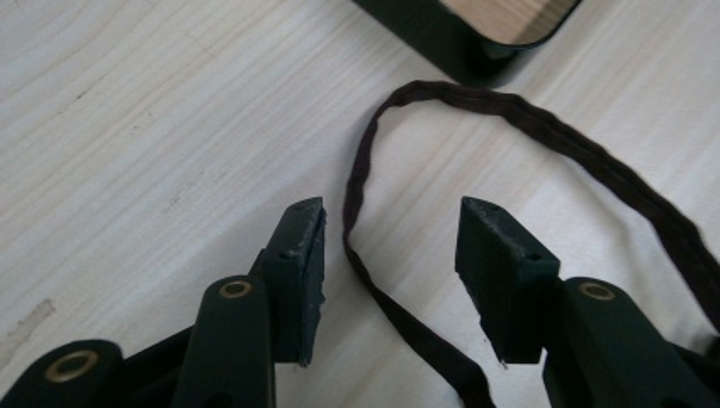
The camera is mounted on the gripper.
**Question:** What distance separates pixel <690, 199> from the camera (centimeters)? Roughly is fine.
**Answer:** 15

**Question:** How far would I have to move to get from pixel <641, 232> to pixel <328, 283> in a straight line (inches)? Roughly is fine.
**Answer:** 5

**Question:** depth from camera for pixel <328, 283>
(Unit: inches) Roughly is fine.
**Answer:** 5

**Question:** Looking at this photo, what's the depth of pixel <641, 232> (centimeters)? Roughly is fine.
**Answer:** 14

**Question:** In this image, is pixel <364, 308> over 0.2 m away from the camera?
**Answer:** no

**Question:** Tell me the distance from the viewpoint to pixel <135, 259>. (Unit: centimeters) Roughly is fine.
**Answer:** 13

